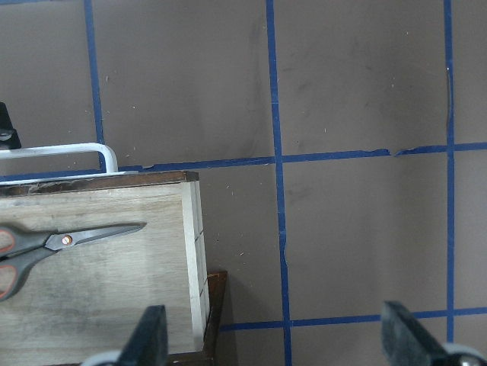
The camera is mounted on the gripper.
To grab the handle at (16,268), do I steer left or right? Left
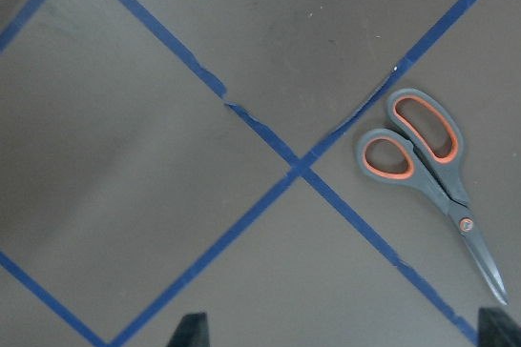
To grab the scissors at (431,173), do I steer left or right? Right
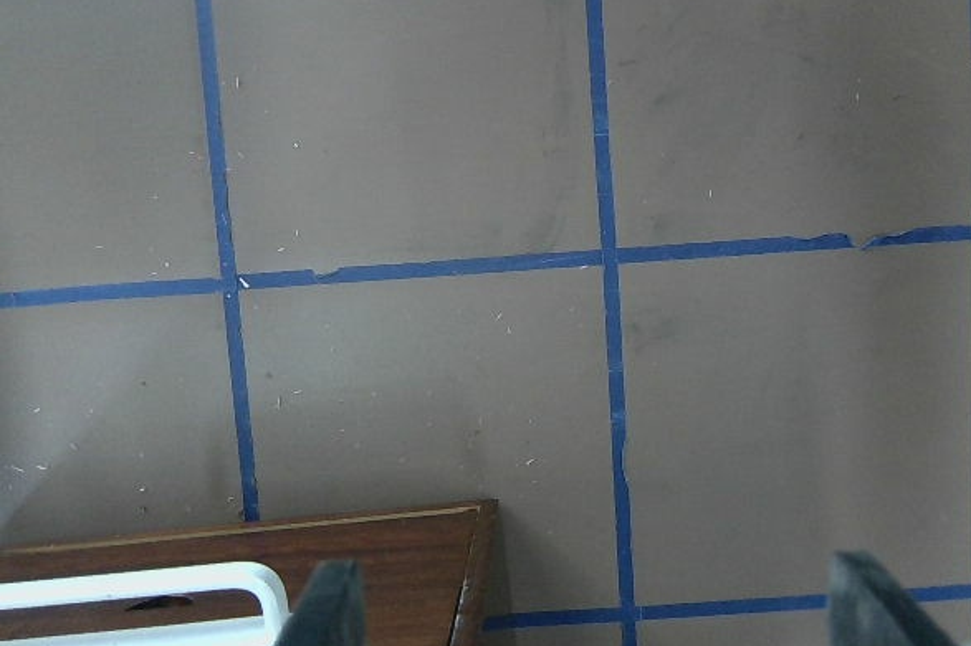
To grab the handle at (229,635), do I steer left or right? Left
